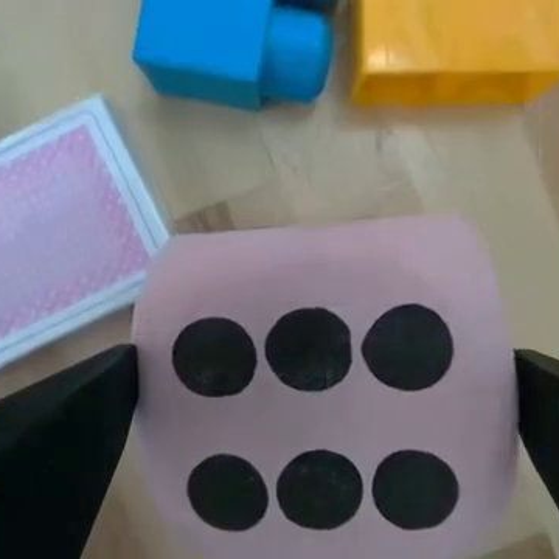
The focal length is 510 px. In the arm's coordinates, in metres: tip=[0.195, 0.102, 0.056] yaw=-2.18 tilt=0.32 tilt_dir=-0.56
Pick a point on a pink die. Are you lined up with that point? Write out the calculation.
Pink die: pixel (328, 409)
Going straight down, the gripper lands at: (326, 368)
Offset right in the picture: about 0.001 m
Offset up in the picture: about -0.007 m
Picture right, in the arm's axes = (cos(yaw), sin(yaw)) = (cos(-2.18), sin(-2.18)) = (-0.572, -0.820)
Picture up, in the arm's axes = (-sin(yaw), cos(yaw)) = (0.820, -0.572)
Move = offset right * picture right + offset up * picture up = 0.001 * (-0.572, -0.820) + (-0.007) * (0.820, -0.572) = (-0.006, 0.003) m
Goal = tip + move = (0.195, 0.102) + (-0.006, 0.003) = (0.189, 0.105) m
Distance to move = sqrt((-0.006)^2 + 0.003^2) = 0.007 m
Lined up (within 0.02 m)? 0.007 < 0.02, so yes
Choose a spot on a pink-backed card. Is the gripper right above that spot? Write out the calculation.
Pink-backed card: pixel (14, 243)
Going straight down, the gripper lands at: (326, 368)
Offset right in the picture: about -0.095 m
Offset up in the picture: about 0.029 m
Picture right, in the arm's axes = (cos(yaw), sin(yaw)) = (cos(-2.18), sin(-2.18)) = (-0.572, -0.820)
Picture up, in the arm's axes = (-sin(yaw), cos(yaw)) = (0.820, -0.572)
Move = offset right * picture right + offset up * picture up = -0.095 * (-0.572, -0.820) + 0.029 * (0.820, -0.572) = (0.078, 0.061) m
Goal = tip + move = (0.195, 0.102) + (0.078, 0.061) = (0.273, 0.163) m
Distance to move = sqrt(0.078^2 + 0.061^2) = 0.099 m
Lined up (within 0.02 m)? 0.099 >= 0.02, so no
